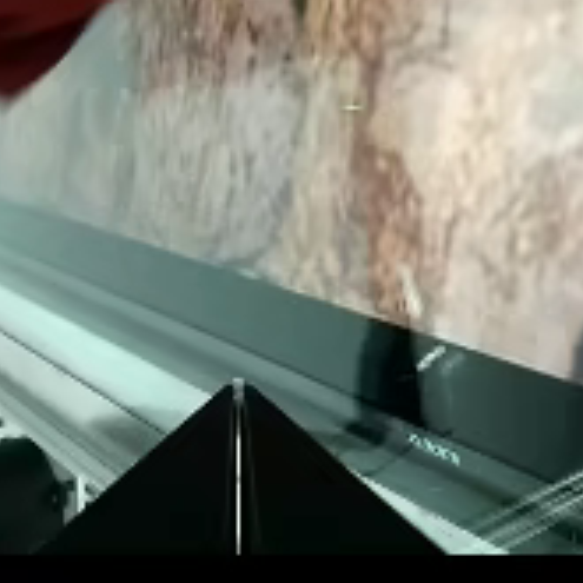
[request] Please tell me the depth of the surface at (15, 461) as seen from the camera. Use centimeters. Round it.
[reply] 59 centimeters.
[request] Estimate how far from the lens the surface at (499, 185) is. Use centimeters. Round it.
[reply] 31 centimeters.
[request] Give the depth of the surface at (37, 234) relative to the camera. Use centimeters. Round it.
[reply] 62 centimeters.
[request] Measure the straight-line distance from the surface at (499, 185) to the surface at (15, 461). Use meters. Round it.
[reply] 0.43 meters.
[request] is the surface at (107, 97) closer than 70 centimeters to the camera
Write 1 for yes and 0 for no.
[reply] 1
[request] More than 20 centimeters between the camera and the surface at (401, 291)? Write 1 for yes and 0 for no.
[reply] 1
